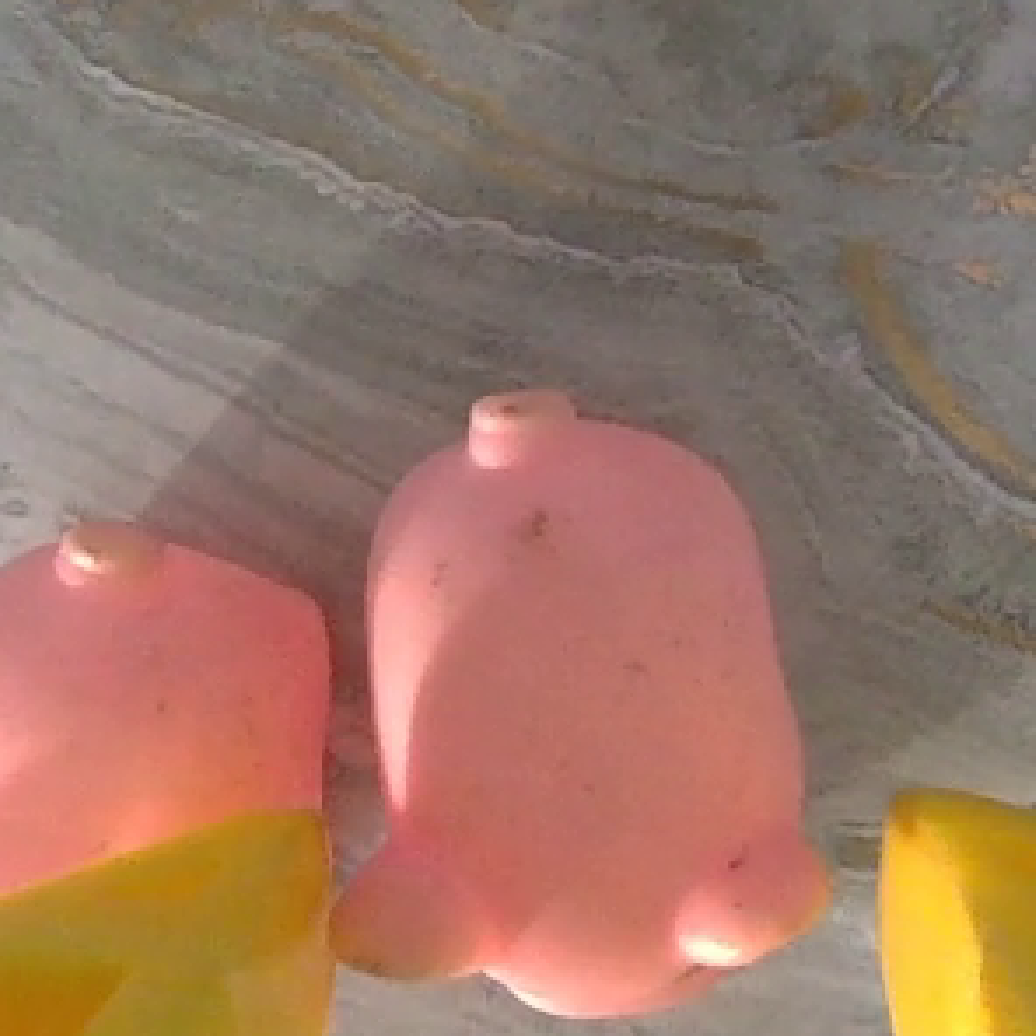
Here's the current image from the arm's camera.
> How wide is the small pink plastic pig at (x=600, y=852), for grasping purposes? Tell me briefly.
Approximately 28mm.
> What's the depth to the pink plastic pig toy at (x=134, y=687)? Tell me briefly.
94mm from the camera.
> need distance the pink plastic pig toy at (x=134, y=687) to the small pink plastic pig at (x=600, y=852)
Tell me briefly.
Roughly 35mm.
